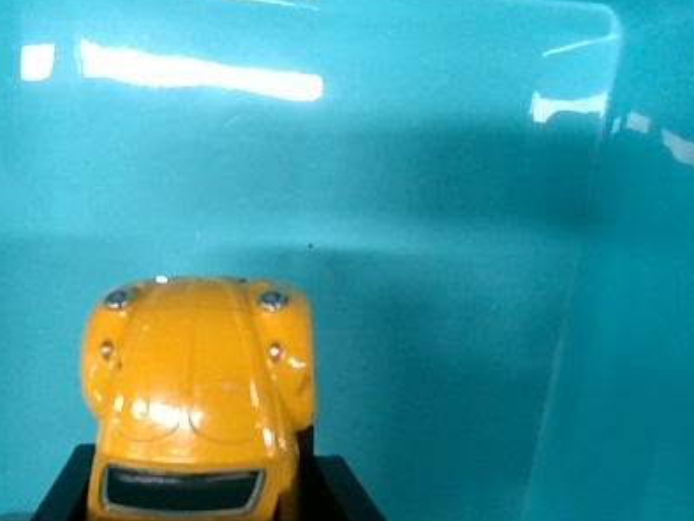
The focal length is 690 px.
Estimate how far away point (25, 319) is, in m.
0.239
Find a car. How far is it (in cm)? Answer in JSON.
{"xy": [194, 419], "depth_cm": 12.6}
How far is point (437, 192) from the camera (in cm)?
21.6
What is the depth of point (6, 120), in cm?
22.5
